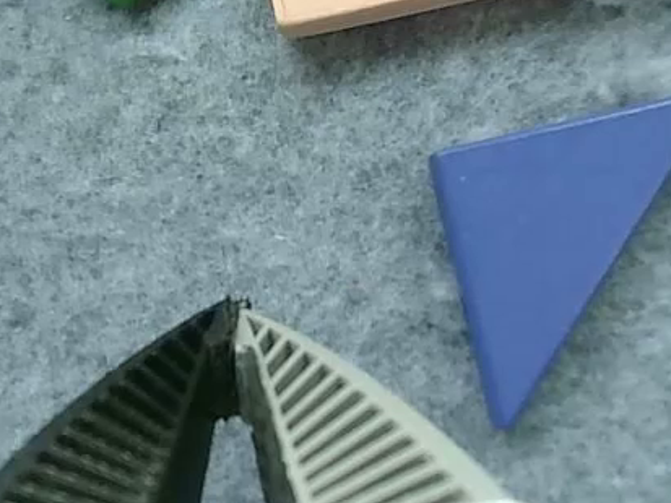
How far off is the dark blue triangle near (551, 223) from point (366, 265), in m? 0.032 meters
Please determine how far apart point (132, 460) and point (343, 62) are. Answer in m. 0.080 meters
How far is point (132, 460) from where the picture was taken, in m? 0.089 meters
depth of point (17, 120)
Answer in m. 0.139 meters
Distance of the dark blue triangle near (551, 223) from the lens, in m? 0.121 meters
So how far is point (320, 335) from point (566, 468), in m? 0.046 meters
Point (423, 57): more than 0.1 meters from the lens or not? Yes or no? Yes
